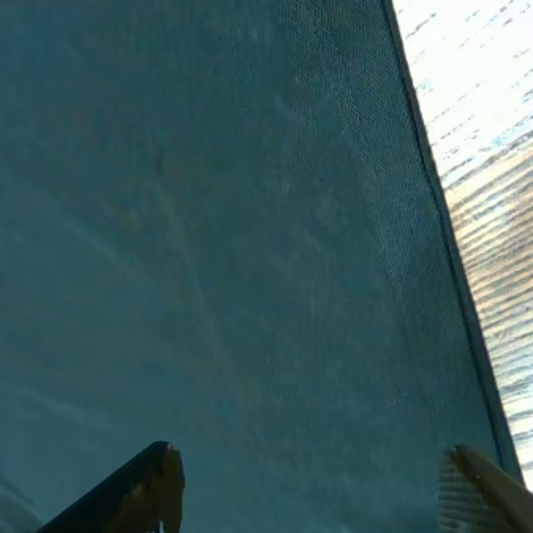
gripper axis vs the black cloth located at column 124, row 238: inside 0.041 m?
No

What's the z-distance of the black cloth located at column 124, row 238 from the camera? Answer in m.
0.225

